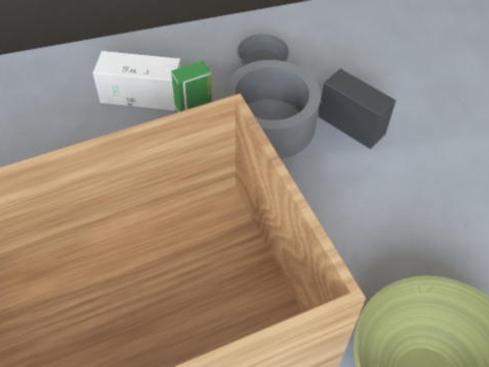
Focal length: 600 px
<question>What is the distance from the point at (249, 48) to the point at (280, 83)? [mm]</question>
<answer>About 86 mm</answer>
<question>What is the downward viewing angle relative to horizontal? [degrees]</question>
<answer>About 54°</answer>
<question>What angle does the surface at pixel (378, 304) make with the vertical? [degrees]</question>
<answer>About 22°</answer>
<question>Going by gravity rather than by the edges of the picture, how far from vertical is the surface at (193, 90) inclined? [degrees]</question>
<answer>About 0°</answer>
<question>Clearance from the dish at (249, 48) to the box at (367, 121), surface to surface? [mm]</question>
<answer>About 71 mm</answer>
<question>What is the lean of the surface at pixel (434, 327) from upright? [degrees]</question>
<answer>About 47°</answer>
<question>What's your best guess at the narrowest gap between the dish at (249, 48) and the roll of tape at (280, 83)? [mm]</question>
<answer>About 17 mm</answer>
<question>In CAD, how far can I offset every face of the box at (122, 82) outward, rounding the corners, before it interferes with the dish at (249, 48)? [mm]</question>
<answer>About 71 mm</answer>
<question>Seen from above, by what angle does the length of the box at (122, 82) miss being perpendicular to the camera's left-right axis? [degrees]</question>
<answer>About 84°</answer>
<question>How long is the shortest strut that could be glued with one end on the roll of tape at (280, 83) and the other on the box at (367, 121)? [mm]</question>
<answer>About 5 mm</answer>
